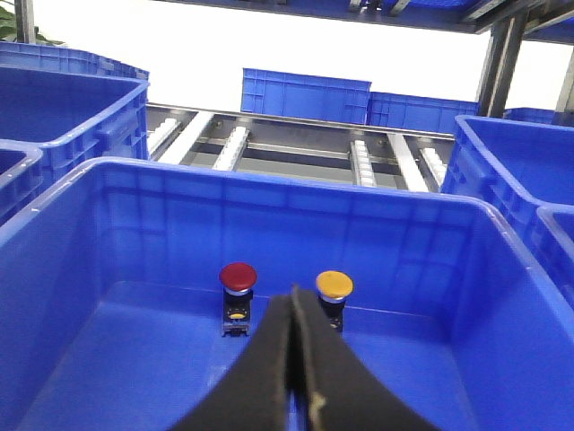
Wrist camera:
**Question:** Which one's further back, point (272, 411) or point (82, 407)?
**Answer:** Point (82, 407).

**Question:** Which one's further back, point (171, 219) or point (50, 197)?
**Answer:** Point (171, 219).

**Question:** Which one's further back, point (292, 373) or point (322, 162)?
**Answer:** Point (322, 162).

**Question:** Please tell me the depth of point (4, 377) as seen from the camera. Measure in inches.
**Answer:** 13.2 inches.

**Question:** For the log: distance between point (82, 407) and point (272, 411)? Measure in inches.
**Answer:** 15.1 inches.

